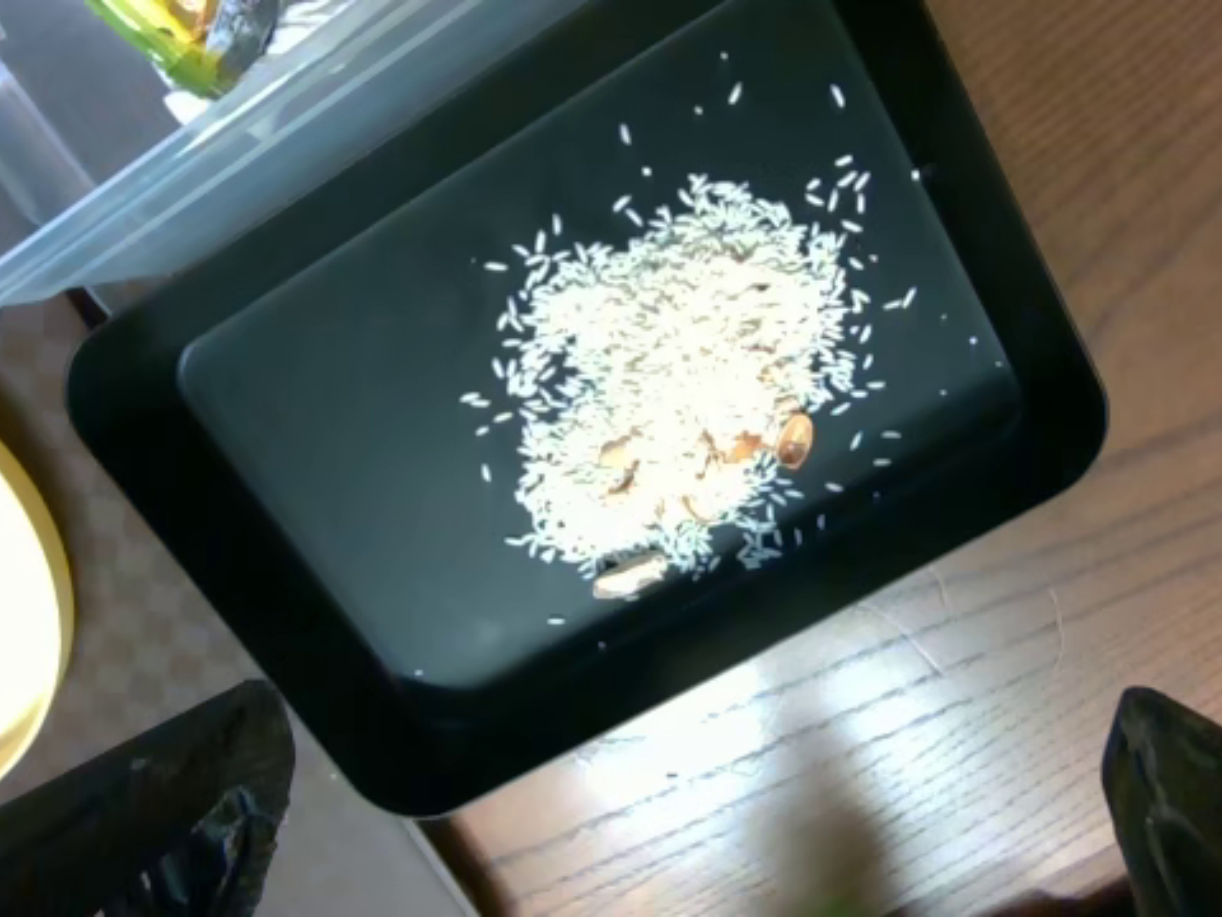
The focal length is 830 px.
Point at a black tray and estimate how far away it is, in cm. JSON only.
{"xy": [273, 421], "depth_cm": 28.1}
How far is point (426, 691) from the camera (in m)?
0.309
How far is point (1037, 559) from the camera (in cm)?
29.8
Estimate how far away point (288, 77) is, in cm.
16.3
